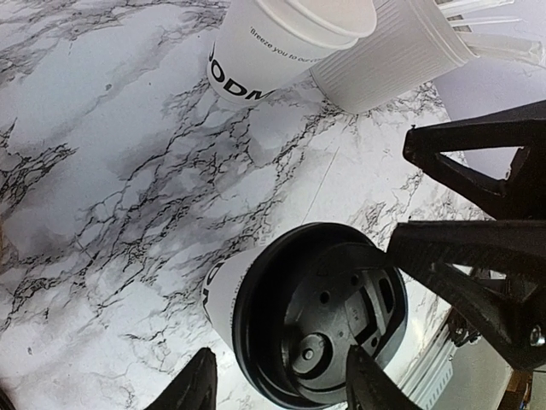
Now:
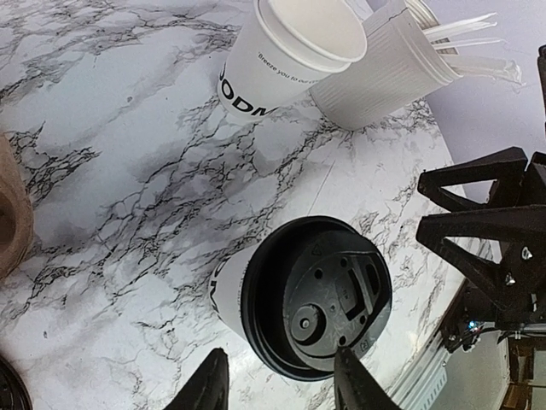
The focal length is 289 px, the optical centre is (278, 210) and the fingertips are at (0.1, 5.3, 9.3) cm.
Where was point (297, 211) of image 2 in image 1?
[298, 205]
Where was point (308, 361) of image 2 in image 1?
[311, 396]
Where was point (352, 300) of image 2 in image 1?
[363, 320]
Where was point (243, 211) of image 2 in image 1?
[238, 207]
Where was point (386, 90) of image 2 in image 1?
[394, 70]
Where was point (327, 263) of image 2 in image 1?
[334, 284]
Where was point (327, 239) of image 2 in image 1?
[335, 256]
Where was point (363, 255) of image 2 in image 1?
[377, 270]
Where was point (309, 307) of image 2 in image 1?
[313, 335]
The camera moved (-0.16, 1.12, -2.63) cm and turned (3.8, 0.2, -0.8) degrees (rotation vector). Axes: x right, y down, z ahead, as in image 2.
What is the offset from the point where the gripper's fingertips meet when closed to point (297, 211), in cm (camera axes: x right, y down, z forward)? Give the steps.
In image 1: (298, 205)
Lens distortion: small
Corrected for the turn = (298, 205) rotated by (-3.8, -0.2, 0.8) degrees = (297, 224)
Shift in y = 224 - 211 = 13 px
Pixels from centre = 224 - 210 = 14 px
Depth = (focal length × move down - pixels from centre × move ahead) / shift = (289 × 1.12 - 14 × (-2.63)) / 13 = (323.68 - (-36.82)) / 13 = 360.5 / 13 = 27.7 cm
Right of the camera = (x - centre x) × depth / focal length = (297 - 278) × 27.7 / 289 = 1.8 cm
Down from the camera = (y - centre y) × depth / focal length = (211 - 210) × 27.7 / 289 = 0.1 cm
From the fingertips = (right, down, depth) - fingertips = (1.8, 0.1, 27.7) - (0.1, 5.3, 9.3) = (1.7, -5.2, 18.4) cm
Is that point where the fingertips would close? no
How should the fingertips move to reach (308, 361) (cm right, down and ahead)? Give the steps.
In image 1: (311, 396)
Lens distortion: too large to triangulate
Depth ≈ 11.8 cm
Right of the camera ≈ 1.4 cm
Down from the camera ≈ 6.8 cm
From the fingertips = (right, down, depth) - fingertips = (1.4, 6.8, 11.8) - (0.1, 5.3, 9.3) = (1.3, 1.5, 2.5) cm
Is that point where the fingertips would close? no
